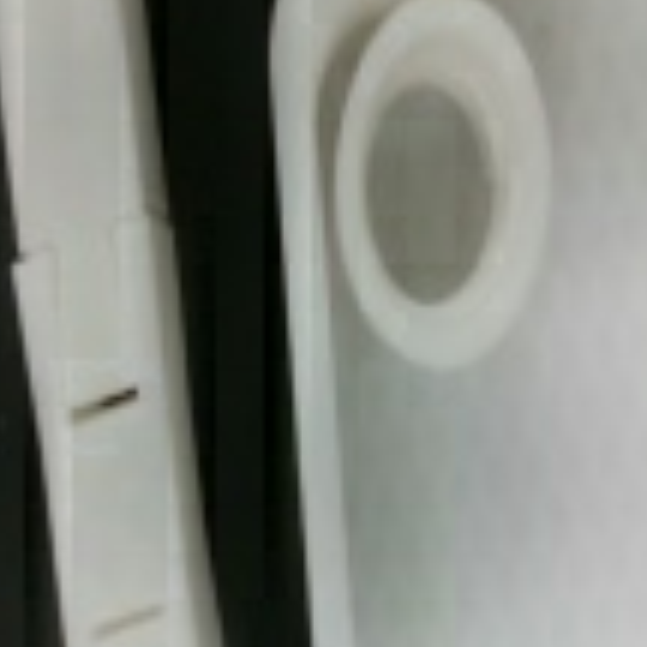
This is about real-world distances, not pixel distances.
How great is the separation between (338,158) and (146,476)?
4.2 centimetres

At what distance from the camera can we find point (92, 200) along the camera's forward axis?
0.15 meters

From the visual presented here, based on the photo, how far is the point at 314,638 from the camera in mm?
167

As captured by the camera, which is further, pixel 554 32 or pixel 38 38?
pixel 554 32

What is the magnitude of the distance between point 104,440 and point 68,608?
0.02 m

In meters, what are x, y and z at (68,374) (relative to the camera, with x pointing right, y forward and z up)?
(-0.040, 0.146, -0.004)

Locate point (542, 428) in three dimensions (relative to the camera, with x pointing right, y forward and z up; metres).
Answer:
(0.040, 0.175, -0.011)

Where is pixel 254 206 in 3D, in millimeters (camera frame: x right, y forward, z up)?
(-13, 176, 12)

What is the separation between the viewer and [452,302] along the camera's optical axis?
0.17 metres

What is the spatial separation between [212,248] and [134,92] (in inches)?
1.19

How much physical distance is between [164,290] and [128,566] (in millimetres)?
27

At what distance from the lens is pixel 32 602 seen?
17.5cm

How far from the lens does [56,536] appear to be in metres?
0.15

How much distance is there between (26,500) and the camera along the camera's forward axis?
0.574ft

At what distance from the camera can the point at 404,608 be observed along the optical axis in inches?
6.88

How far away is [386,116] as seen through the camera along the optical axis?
6.78 inches

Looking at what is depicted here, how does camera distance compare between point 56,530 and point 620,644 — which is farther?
point 620,644

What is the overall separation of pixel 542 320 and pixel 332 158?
4.6cm

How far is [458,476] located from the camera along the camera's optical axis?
175 mm

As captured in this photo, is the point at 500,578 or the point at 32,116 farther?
the point at 500,578

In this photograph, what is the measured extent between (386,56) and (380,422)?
0.04 meters
